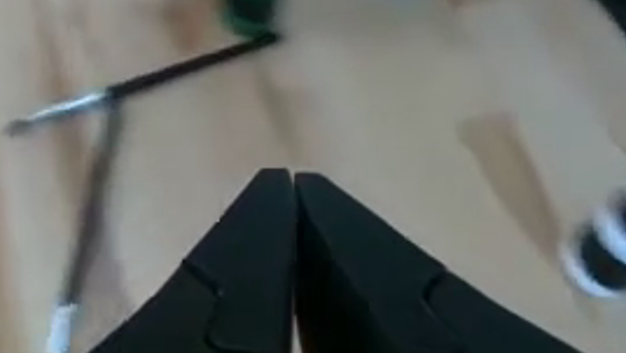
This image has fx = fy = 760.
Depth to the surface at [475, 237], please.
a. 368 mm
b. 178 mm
a. 368 mm
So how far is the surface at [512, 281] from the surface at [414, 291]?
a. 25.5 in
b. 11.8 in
b. 11.8 in
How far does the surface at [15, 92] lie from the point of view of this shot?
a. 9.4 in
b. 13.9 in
b. 13.9 in
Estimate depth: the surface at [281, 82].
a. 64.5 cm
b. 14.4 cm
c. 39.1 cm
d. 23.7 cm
c. 39.1 cm
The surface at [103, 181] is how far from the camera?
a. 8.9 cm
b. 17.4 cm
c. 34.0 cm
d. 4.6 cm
c. 34.0 cm
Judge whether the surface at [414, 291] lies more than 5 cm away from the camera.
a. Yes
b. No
a. Yes
